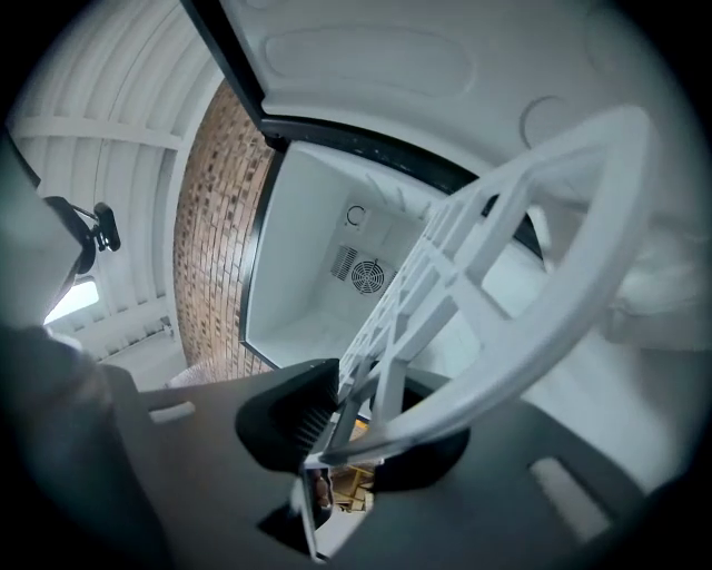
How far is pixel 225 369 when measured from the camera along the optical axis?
1.04m

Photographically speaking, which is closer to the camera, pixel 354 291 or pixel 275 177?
pixel 275 177

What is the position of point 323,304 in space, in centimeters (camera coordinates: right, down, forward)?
(-9.6, 6.8, 47.7)

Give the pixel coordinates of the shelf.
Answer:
(478, 279)

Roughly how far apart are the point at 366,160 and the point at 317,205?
0.526ft

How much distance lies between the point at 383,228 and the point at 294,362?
0.35 m

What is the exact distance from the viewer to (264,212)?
21.5 centimetres

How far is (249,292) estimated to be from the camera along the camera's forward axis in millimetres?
266

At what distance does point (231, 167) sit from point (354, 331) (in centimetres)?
91.1

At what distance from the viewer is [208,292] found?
0.84 meters

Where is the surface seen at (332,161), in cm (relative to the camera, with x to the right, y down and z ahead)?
(-3.2, -15.4, 19.2)

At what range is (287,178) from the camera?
0.20 meters

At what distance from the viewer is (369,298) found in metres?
0.43

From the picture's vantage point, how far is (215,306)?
33.66 inches

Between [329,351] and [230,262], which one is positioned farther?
[230,262]

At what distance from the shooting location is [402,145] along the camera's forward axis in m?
0.10

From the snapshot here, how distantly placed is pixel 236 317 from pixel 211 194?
0.69 meters
